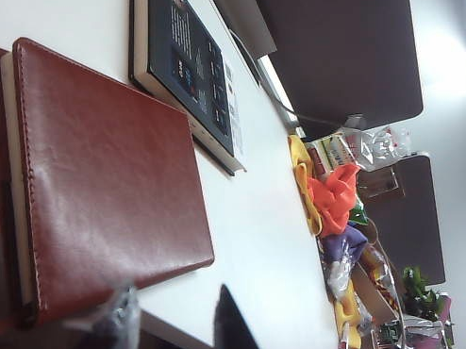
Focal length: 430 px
Question: Nudging the red book at pixel (106, 184) so it sits nearer the image's vertical centre line means moving it which way, left or right?
1. right
2. left
Answer: 1

Question: If this photo were flipped left-to-right, on which side would the red book at pixel (106, 184) appear, right or left?
1. right
2. left
Answer: 1

